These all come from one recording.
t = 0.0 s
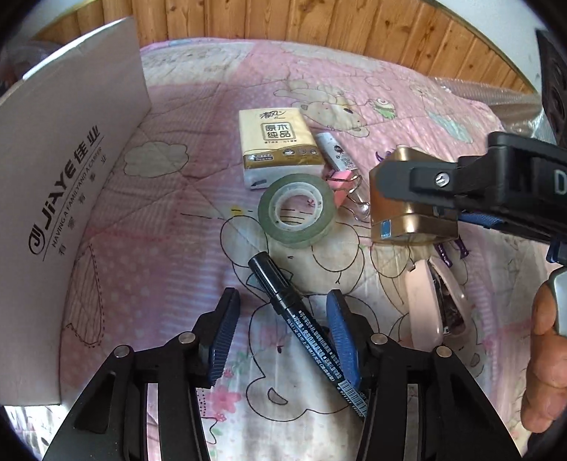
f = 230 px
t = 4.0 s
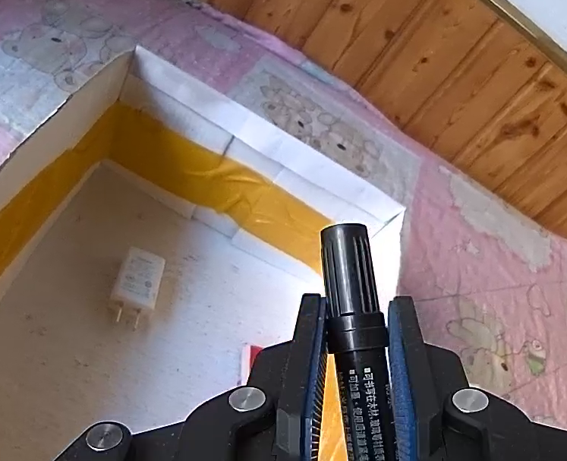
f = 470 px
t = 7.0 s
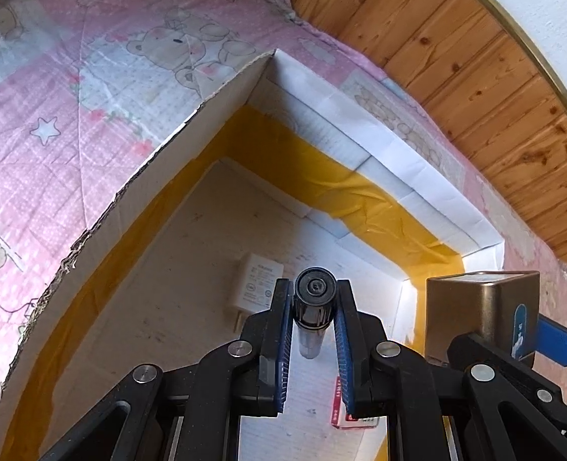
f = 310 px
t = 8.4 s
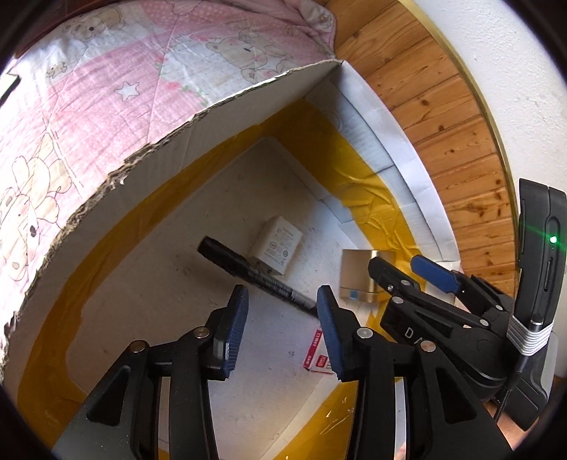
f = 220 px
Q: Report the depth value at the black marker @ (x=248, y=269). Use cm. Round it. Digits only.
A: 17
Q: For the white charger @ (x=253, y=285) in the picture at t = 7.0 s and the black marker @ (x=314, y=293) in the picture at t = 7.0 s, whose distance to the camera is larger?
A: white charger
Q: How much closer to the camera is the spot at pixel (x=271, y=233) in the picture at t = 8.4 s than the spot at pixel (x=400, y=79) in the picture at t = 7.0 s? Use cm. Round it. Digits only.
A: 26
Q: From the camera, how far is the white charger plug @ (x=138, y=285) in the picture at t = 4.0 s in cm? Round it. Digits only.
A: 31
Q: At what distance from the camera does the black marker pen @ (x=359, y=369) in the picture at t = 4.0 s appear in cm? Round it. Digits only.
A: 11
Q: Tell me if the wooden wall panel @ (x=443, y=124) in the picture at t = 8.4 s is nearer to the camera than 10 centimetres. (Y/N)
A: N.
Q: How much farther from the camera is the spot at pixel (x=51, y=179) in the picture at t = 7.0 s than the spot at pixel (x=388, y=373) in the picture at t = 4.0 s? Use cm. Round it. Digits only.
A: 8
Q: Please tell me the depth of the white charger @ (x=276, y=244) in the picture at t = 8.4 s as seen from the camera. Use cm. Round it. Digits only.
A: 18
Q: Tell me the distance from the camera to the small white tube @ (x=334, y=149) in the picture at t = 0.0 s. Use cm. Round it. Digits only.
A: 18
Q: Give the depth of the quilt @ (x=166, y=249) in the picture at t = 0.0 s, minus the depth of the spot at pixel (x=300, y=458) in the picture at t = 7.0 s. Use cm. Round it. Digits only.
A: -6
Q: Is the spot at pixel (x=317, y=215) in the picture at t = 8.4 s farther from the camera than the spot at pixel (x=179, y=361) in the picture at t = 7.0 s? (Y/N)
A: Y.
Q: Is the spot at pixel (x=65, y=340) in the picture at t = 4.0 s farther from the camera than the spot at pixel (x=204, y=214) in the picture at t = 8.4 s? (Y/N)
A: Y.
